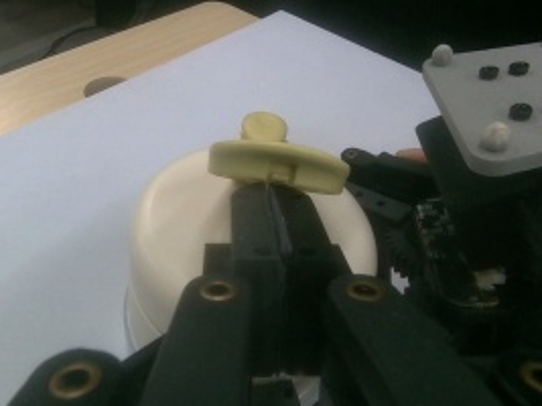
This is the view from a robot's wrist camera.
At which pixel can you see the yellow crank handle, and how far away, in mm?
(x=279, y=161), 102 mm

